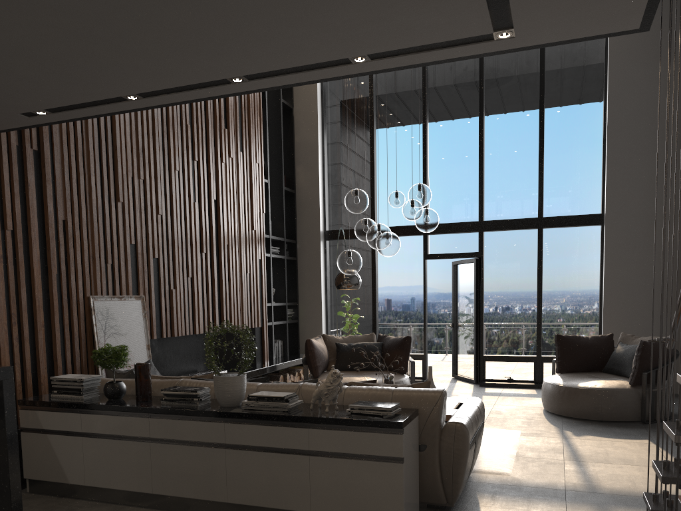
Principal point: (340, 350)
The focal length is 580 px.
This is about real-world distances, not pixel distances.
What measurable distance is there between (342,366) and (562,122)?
4.79 m

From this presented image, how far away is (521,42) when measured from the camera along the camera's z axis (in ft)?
9.54

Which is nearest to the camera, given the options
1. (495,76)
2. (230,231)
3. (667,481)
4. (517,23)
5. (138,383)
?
(667,481)

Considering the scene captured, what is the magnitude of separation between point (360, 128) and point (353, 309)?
295cm

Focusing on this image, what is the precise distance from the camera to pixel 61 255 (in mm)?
4907

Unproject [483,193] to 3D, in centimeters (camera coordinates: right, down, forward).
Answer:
(217, -238, 883)

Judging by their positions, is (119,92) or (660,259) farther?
(660,259)

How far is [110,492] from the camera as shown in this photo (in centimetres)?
405

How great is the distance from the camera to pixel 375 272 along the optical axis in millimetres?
9485

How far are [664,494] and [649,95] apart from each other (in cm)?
703

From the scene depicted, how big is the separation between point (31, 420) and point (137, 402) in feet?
2.81

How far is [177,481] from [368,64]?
278 cm

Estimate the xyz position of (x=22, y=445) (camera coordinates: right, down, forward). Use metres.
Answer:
(-2.34, 0.70, 4.27)

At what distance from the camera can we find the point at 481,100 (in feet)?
28.5

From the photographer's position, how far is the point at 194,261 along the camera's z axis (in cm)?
668

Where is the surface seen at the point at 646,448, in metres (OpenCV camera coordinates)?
(2.74, 0.88, 5.21)

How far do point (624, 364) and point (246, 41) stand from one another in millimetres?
5675

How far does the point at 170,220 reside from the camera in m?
6.31

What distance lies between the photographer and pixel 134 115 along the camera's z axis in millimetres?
5712

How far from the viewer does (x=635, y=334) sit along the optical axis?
8.10 meters

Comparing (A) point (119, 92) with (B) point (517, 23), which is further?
(A) point (119, 92)

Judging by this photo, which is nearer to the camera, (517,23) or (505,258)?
(517,23)

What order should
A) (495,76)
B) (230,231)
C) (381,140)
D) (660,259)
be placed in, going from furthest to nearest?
(381,140) > (495,76) > (660,259) > (230,231)
